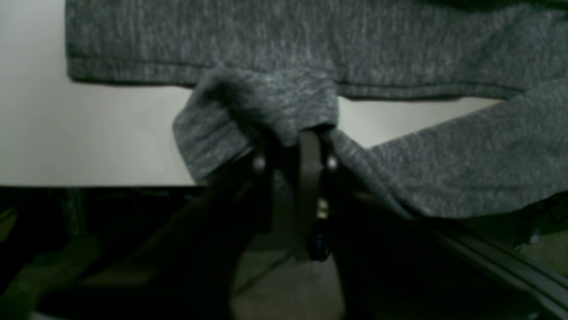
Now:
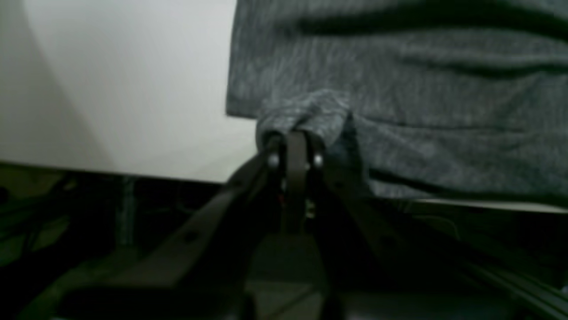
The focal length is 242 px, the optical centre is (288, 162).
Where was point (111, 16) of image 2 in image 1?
out of view
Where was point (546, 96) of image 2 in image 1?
[528, 37]
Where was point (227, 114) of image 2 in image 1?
[71, 77]
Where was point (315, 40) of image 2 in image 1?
out of view
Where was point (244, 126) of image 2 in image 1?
[106, 96]
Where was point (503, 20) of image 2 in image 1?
out of view
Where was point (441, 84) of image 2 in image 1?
[396, 21]
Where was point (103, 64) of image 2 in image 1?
out of view
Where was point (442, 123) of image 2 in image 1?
[397, 78]
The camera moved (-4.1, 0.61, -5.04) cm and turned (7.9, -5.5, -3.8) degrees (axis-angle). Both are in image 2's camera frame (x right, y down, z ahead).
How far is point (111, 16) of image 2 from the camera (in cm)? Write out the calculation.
In image 1: out of view, so can't triangulate
Depth by eye ≈ 16.5 cm
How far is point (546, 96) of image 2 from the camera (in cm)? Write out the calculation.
In image 1: (528, 37)
Lens distortion: too large to triangulate
Depth by eye ≈ 18.2 cm
